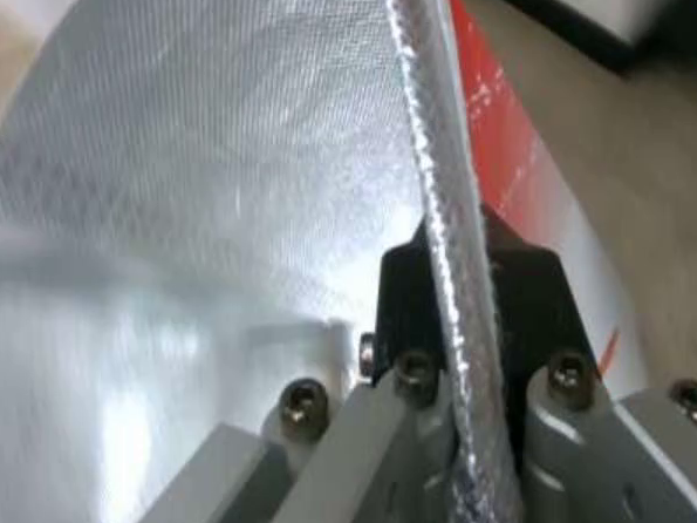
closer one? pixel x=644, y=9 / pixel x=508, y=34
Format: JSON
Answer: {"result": "pixel x=644, y=9"}
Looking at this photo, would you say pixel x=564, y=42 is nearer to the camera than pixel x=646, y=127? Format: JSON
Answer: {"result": false}
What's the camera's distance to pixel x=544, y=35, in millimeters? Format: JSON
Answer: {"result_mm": 1004}
